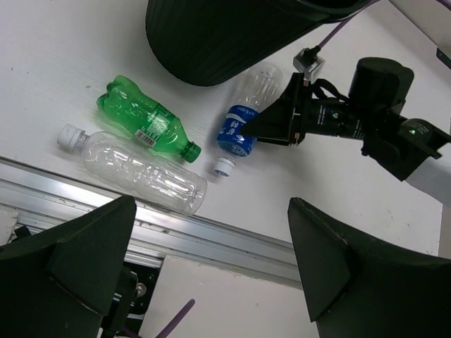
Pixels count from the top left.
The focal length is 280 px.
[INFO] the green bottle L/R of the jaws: left
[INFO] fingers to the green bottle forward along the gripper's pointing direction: 21 centimeters
